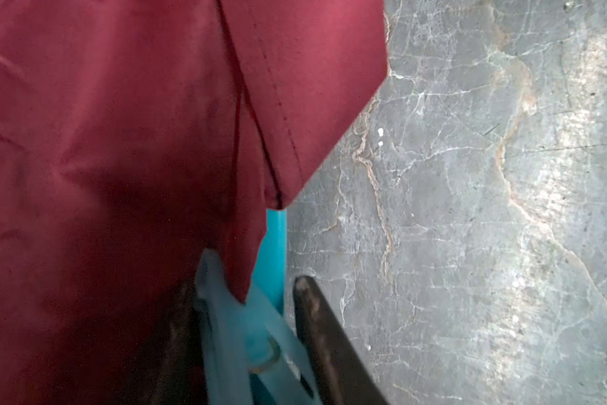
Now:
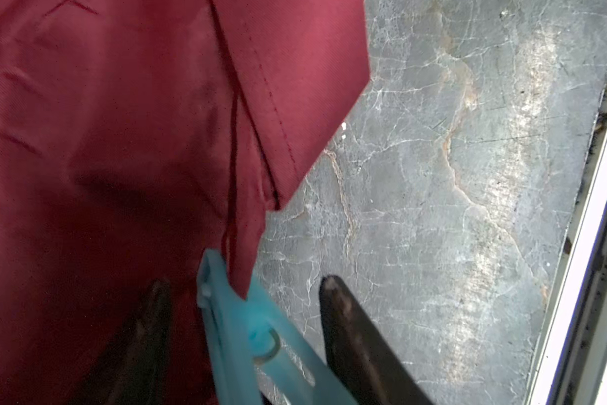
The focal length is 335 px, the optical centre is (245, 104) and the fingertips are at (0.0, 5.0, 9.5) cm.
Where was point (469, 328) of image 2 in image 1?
[529, 364]
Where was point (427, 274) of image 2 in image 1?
[478, 298]
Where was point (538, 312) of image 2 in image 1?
out of view
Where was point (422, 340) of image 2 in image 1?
[473, 373]
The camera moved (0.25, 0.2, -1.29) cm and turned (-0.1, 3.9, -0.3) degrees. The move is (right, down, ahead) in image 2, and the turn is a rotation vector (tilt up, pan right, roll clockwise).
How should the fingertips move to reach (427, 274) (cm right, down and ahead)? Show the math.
Same point in image 1: (478, 298)
Lens distortion: small, but non-square pixels can throw off triangulation
Depth by eye ≈ 18.6 cm
Right of the camera ≈ 10.1 cm
Down from the camera ≈ 8.8 cm
Offset = (right, down, depth) - fingertips = (10.1, 8.8, 18.6) - (0.0, 5.0, 9.5) = (10.1, 3.8, 9.1) cm
Between the fingers? no
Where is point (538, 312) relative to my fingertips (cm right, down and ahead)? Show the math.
Same point in image 1: out of view, so can't triangulate
Depth by eye ≈ 17.0 cm
Right of the camera ≈ 14.9 cm
Down from the camera ≈ 9.9 cm
Offset = (right, down, depth) - fingertips = (14.9, 9.9, 17.0) - (0.0, 5.0, 9.5) = (14.9, 4.9, 7.5) cm
Between the fingers? no
